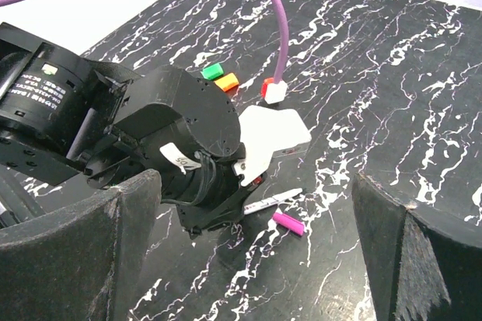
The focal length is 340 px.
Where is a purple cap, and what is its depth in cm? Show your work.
Position in the image: (282, 219)
Edges: (274, 215), (304, 230)
Size in pixels = sqrt((304 - 274)**2 + (230 - 215)**2) = 34 px
Physical size ~ 4.0 cm
Distance = focal length * physical size / size in pixels = 340 * 4.0 / 34 = 40.0 cm
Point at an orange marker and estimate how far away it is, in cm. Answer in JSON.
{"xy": [229, 80], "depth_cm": 55.8}
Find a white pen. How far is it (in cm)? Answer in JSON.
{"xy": [273, 200], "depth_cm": 42.6}
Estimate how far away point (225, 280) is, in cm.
37.7
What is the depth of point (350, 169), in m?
0.44
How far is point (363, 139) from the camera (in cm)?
46.3
